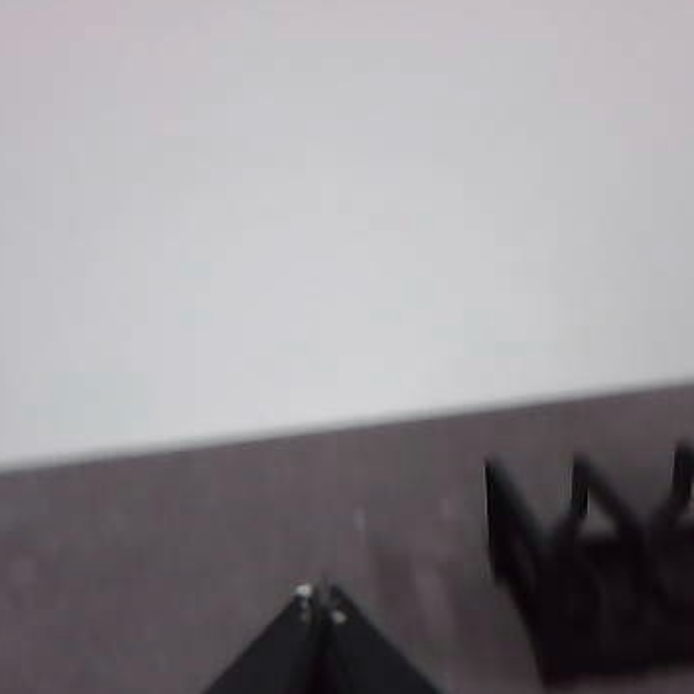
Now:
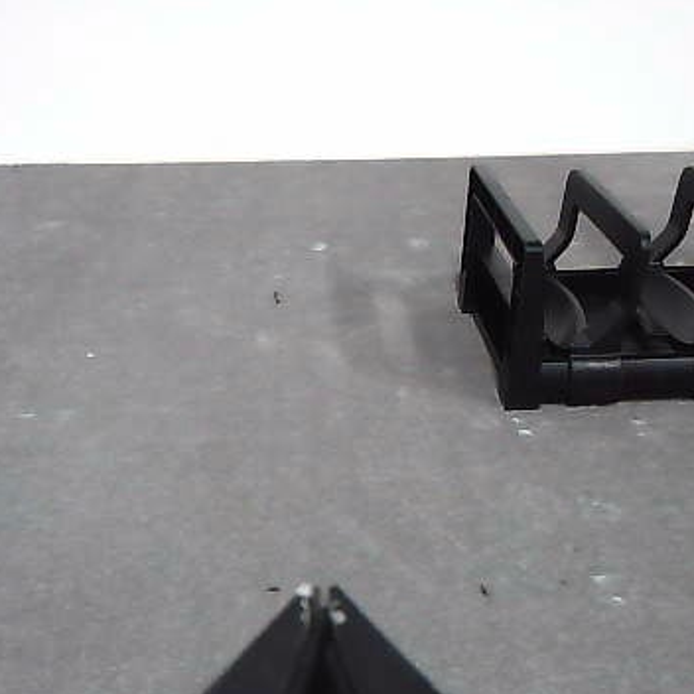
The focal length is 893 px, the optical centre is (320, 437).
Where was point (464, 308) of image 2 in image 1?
[496, 580]
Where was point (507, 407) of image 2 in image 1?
[547, 685]
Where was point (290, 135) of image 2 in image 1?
[324, 407]
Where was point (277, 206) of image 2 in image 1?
[317, 480]
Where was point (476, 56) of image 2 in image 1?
[482, 326]
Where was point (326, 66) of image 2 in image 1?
[350, 348]
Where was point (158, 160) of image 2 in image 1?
[208, 441]
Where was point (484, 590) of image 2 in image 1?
out of view
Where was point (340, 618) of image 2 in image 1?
on the gripper
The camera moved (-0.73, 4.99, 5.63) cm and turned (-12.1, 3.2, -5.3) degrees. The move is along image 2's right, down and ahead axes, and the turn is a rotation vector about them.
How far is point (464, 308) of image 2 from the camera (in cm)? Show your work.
Match in image 1: (496, 580)
Lens distortion: small
With the camera's turn undone = (496, 580) rotated by (12.1, -3.2, 5.3) degrees = (438, 403)
Parallax in y = 403 - 308 = 95 px
Pixels from centre = 403 - 437 = -34 px
Depth = (focal length * move down - pixels from centre * move ahead) / parallax = (893 * 4.99 - (-34) * 5.63) / 95 = (4456.07 - (-191.42)) / 95 = 4647.49 / 95 = 48.9 cm
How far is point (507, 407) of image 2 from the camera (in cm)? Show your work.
Match in image 1: (547, 685)
Lens distortion: small
With the camera's turn undone = (547, 685) rotated by (12.1, -3.2, 5.3) degrees = (473, 505)
Parallax in y = 505 - 407 = 98 px
Pixels from centre = 505 - 437 = 68 px
Depth = (focal length * move down - pixels from centre * move ahead) / parallax = (893 * 4.99 - 68 * 5.63) / 98 = (4456.07 - 382.84) / 98 = 4073.23 / 98 = 41.6 cm
